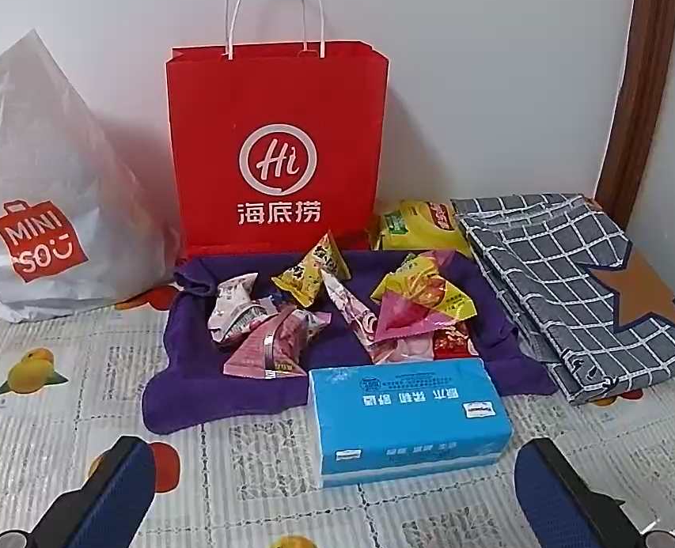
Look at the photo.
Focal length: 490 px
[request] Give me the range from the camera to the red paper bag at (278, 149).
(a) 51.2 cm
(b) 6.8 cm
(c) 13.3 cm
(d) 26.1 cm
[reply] a
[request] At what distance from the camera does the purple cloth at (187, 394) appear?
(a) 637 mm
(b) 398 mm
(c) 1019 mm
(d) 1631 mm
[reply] b
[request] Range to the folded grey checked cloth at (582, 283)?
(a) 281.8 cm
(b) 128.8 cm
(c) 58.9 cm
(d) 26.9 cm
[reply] c
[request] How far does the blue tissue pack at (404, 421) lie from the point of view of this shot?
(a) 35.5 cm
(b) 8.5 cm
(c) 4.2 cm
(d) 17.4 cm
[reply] a
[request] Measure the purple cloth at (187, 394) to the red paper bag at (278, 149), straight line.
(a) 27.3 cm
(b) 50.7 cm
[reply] a
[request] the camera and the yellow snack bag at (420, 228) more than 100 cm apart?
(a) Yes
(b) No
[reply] b
